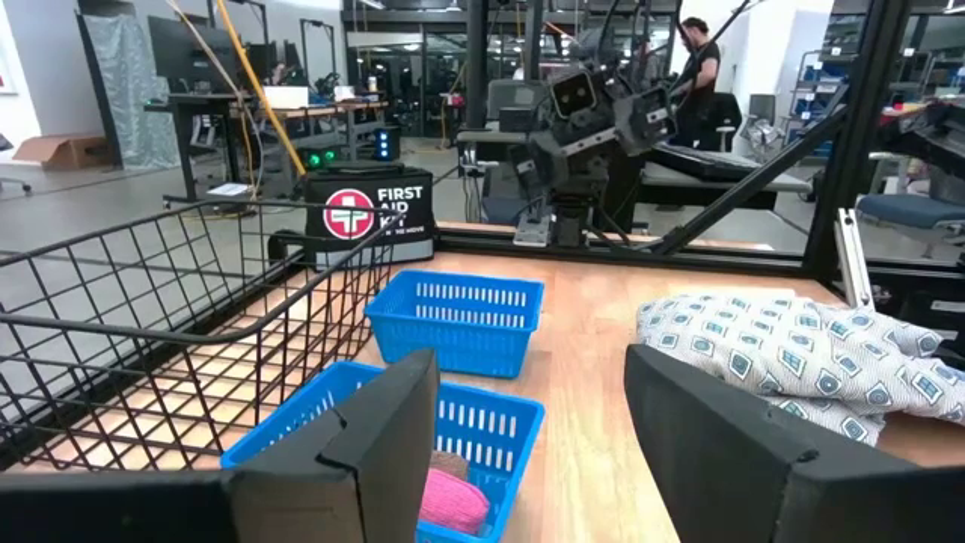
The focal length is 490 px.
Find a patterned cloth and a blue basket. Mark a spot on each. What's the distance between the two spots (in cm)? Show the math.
Patterned cloth: at (836, 362), depth ≈ 36.0 cm
Blue basket: at (477, 311), depth ≈ 50.6 cm
Difference across the image ≈ 27.2 cm
Depth difference = 50.6 − 36.0 = 14.6 cm
Distance = √(difference across the image² + depth difference²) = √(27.2² + 14.6²) = 30.9 cm
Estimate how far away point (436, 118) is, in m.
4.231
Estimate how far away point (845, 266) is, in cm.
62.5
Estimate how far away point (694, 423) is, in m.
0.077
